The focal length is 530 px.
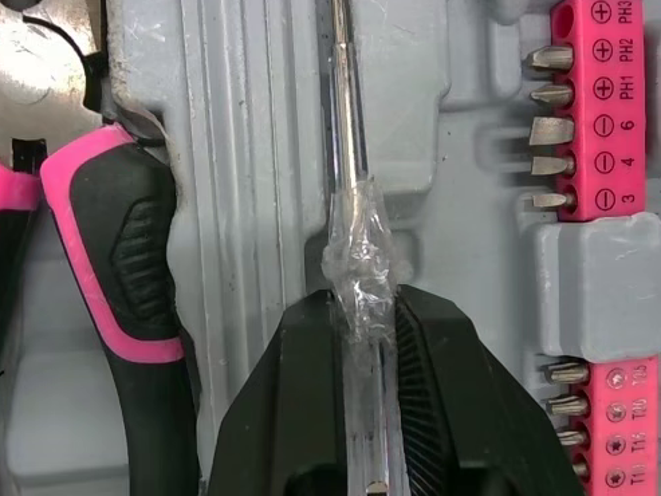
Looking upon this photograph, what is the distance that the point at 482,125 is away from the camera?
0.114 meters

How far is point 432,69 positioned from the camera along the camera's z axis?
10.9 centimetres

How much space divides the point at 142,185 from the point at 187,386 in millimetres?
41

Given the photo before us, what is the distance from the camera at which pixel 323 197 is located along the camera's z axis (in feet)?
0.352

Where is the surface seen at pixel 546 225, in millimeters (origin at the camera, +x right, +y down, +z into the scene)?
(47, -5, 115)

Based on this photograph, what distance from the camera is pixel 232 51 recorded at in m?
0.102

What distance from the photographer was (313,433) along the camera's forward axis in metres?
0.061

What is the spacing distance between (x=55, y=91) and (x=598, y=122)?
0.109m

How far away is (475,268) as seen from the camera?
0.384 ft

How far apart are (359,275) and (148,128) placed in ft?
0.168

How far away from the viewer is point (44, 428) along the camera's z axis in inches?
4.32

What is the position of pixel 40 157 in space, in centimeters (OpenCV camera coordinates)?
(-5.6, -1.8, 10.1)

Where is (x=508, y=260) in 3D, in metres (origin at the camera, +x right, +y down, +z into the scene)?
(0.040, 0.003, 0.118)

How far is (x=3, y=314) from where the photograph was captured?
105mm

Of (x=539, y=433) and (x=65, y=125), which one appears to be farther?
(x=65, y=125)

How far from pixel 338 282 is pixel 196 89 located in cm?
4.7

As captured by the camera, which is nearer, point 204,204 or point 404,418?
point 404,418

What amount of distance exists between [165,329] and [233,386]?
0.018 metres

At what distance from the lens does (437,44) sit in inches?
4.25

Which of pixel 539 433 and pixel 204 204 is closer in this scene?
pixel 539 433
